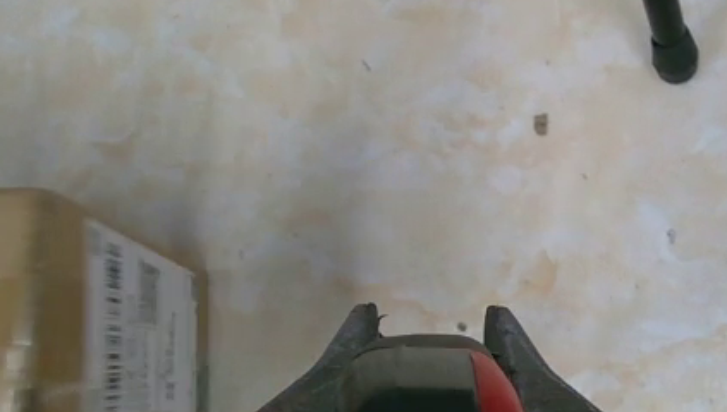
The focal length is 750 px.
Let me know the depth of the point at (476, 263). about 0.322 meters
How much distance separates the camera from the point at (683, 215)? about 0.299 meters
Is it more than 0.21 meters from the camera to the point at (619, 230)? True or false? true
Guess how far the point at (213, 399) is from the lens. about 0.348 meters
Could you estimate how far the point at (610, 30) is from the camera? about 0.320 meters
